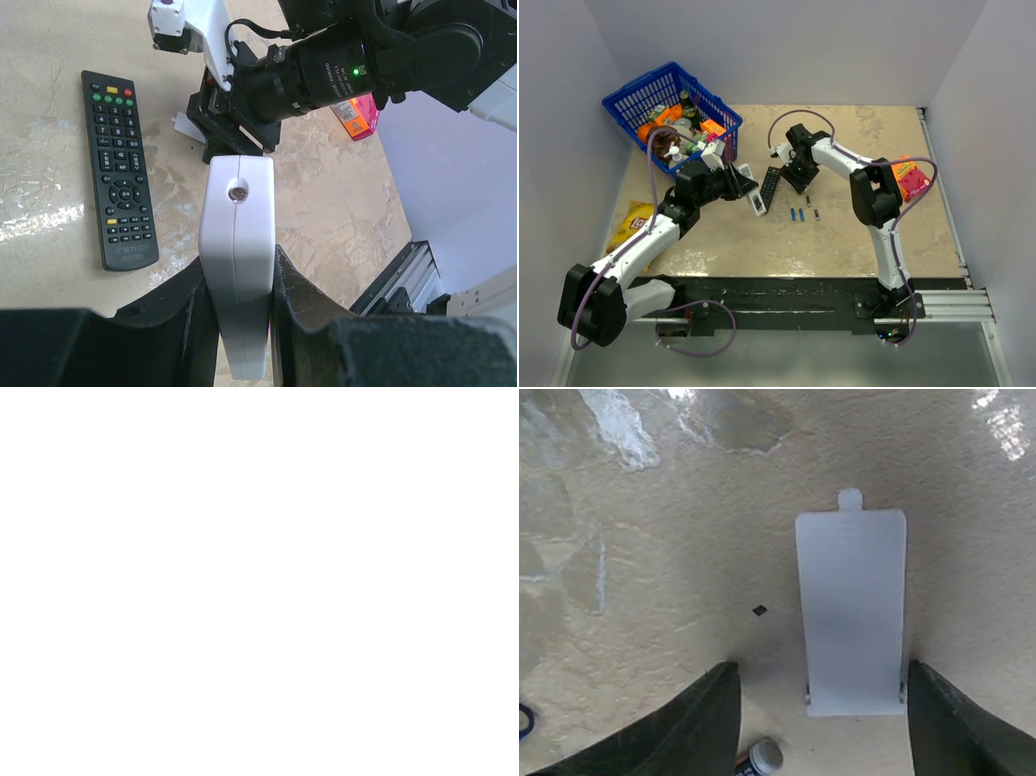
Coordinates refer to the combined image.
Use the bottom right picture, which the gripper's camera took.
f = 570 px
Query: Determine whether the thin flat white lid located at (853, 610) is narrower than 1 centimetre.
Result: Nope
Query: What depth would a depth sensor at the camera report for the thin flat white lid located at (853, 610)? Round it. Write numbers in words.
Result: Fourteen centimetres
